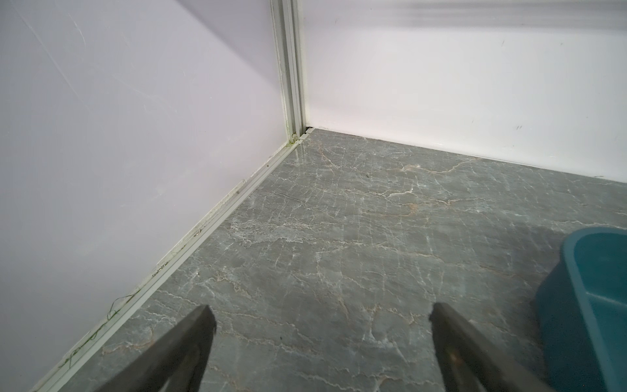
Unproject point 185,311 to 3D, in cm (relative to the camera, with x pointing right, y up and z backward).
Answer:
(-12.5, -10.4, -20.7)

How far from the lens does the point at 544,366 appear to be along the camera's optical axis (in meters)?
0.16

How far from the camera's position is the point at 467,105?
1.191ft

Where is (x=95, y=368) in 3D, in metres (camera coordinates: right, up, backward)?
(-0.180, -0.133, -0.179)

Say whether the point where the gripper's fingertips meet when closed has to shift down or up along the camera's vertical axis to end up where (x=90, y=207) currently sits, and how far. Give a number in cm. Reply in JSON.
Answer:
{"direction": "up", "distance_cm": 3.8}

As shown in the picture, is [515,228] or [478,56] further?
[478,56]

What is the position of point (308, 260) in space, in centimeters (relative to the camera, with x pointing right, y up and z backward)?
(-1.0, -6.9, -24.0)

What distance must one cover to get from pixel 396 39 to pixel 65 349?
0.55 metres

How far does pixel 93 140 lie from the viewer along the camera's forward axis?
20.1 centimetres

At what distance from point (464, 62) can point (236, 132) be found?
0.37 m

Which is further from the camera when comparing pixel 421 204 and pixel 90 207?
pixel 421 204

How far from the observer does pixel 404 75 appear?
1.241 feet

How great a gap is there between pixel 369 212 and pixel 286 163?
169 millimetres

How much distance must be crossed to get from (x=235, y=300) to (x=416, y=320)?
0.546 feet

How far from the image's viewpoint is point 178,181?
0.28 m

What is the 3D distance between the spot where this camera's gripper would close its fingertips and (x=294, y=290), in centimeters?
13.0

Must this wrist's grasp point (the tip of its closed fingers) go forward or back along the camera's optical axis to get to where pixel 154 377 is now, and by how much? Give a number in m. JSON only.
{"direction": "back", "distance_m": 0.030}

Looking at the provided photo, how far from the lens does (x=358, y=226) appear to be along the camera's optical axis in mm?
271

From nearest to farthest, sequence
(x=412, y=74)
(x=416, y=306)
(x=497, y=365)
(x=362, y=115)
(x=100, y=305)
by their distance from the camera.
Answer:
(x=497, y=365) < (x=416, y=306) < (x=100, y=305) < (x=412, y=74) < (x=362, y=115)

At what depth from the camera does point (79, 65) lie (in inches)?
7.18

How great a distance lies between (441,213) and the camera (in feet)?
0.92

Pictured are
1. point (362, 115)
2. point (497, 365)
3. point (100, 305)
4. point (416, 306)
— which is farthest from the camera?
point (362, 115)

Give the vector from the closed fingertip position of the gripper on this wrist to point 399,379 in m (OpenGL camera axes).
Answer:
(0.061, -0.078, -0.069)

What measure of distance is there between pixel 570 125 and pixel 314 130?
40.4cm

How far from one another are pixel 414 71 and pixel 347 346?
0.39m

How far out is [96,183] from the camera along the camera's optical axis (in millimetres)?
209

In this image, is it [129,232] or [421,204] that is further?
[421,204]
